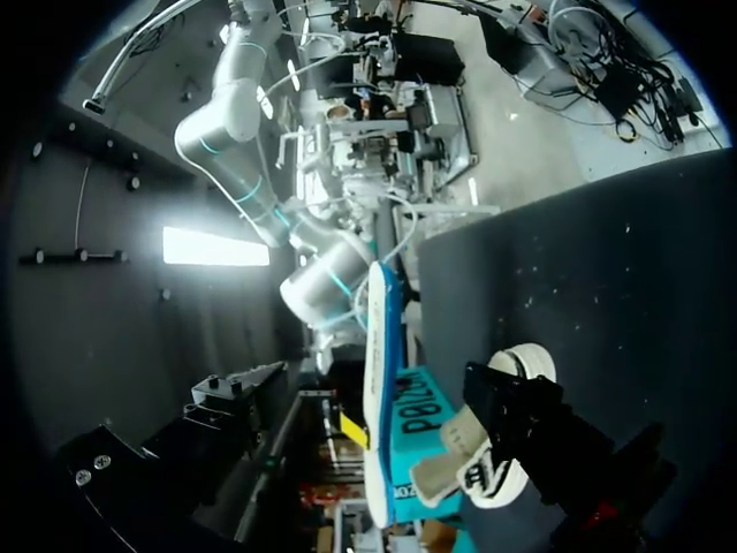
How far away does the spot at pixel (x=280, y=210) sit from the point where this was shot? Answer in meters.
It's roughly 0.615 m from the lens.
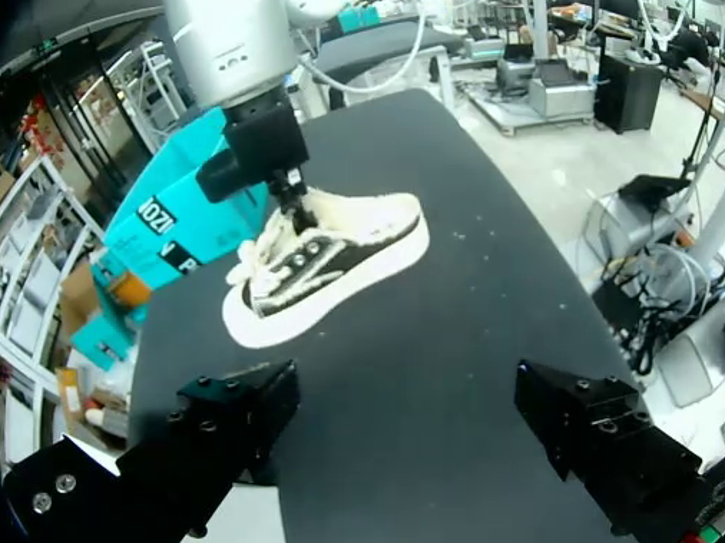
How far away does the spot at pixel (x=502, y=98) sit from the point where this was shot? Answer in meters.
It's roughly 1.786 m from the lens.
